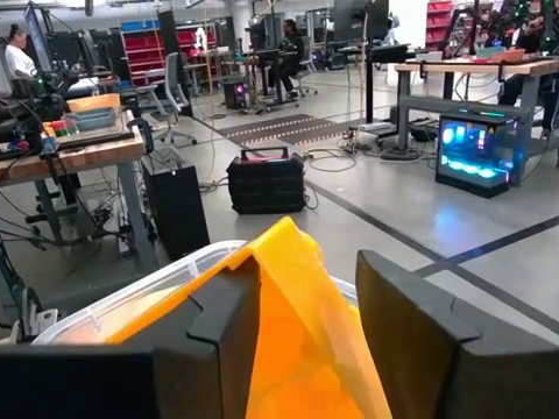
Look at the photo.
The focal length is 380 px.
1. In this image, which is closer: pixel (317, 64) or pixel (483, 158)?
Pixel (483, 158)
2. Which object has the greater depth, pixel (212, 168) or pixel (255, 101)?
Pixel (255, 101)
3. Report the depth value at pixel (113, 250). In m, please.
2.14m
4. Could you estimate how far pixel (439, 154) is from the camera, in m?
3.01m
5. Calculate the distance from pixel (483, 158) to pixel (255, 101). In m, please.
3.51m
6. Pixel (212, 168) to pixel (439, 154), how far, in m?
1.97m
7. What depth does the camera see pixel (552, 239) at, in m?
2.13m
8. Length of the straight line joining pixel (552, 239) and pixel (317, 64), in m?
4.48m
